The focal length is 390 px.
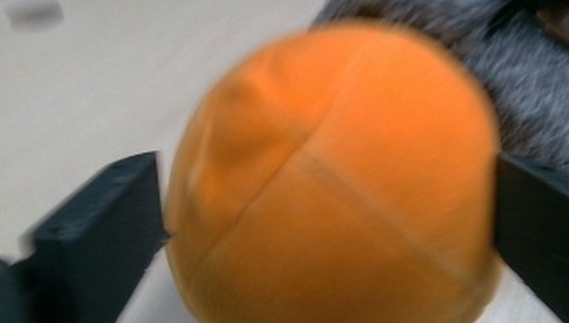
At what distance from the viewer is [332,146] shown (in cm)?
9.1

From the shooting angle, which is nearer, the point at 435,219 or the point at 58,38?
the point at 435,219

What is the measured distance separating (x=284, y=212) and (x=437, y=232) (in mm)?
36

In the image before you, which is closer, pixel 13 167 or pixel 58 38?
pixel 13 167

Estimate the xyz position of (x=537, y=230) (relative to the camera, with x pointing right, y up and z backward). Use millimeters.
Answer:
(50, -14, -77)

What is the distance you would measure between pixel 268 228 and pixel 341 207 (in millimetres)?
18

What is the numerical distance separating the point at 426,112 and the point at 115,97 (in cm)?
26.6

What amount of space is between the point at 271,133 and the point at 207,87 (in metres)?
0.230

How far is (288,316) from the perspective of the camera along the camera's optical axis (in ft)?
0.283

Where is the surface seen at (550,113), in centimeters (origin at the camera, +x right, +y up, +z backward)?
(9.4, 1.7, -13.5)

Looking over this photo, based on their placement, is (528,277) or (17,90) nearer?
(528,277)

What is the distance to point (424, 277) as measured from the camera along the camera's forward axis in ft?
0.308

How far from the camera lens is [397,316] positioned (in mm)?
96

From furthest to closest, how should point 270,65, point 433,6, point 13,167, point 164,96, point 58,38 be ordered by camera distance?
1. point 58,38
2. point 164,96
3. point 13,167
4. point 433,6
5. point 270,65

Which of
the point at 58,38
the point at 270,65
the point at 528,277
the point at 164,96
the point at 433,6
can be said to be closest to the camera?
the point at 528,277

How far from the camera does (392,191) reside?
91mm

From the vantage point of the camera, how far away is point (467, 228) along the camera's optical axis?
86 millimetres

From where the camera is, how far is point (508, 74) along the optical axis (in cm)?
13.9

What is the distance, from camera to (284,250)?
83 mm

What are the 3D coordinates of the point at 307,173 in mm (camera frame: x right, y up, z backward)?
(5, -3, -90)

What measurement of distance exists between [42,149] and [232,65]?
15.6cm

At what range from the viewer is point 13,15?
0.390m
